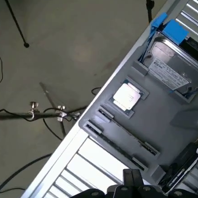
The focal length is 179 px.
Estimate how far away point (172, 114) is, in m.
0.356
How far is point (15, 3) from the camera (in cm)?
128.7
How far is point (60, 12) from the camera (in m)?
1.279
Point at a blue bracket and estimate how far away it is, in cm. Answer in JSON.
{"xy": [175, 32], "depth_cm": 20.7}
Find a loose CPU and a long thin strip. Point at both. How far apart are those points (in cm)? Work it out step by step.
Loose CPU: at (128, 95), depth ≈ 34.3 cm
Long thin strip: at (127, 130), depth ≈ 35.1 cm
Gap in the image plane ≈ 6.9 cm
Depth gap = 35.1 − 34.3 = 0.8 cm
Total distance = √(gap in the image plane² + depth gap²) = √(6.9² + 0.8²) = 6.9 cm
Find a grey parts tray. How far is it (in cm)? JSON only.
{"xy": [172, 119], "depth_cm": 35.4}
